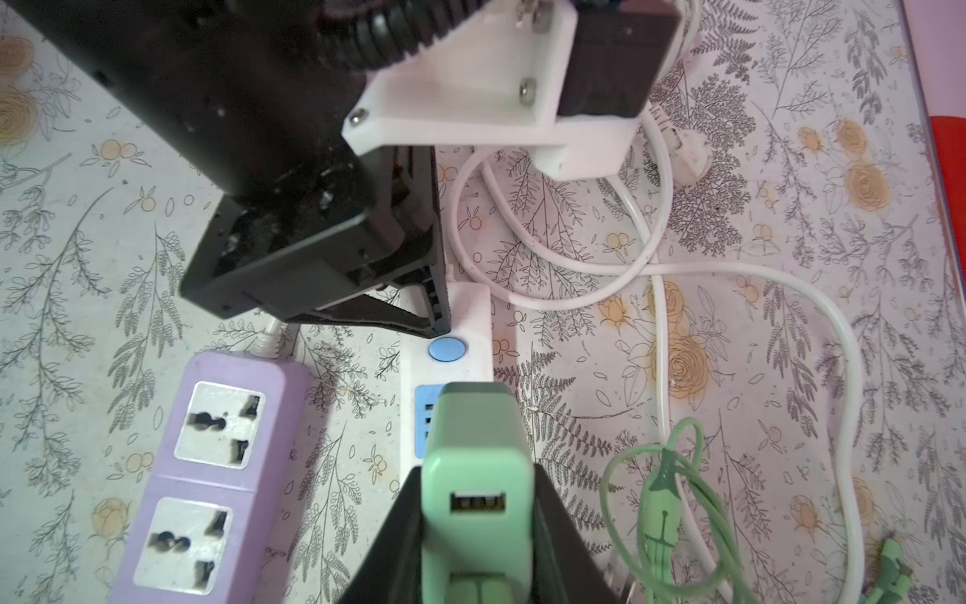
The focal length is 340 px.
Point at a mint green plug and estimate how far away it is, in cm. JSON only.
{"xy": [478, 464], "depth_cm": 7.4}
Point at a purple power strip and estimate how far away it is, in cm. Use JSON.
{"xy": [239, 492], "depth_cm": 16.1}
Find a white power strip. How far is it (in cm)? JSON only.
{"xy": [424, 372], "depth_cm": 19.7}
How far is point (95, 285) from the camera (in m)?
0.198
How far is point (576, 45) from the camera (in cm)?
7.1
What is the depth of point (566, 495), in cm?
20.5
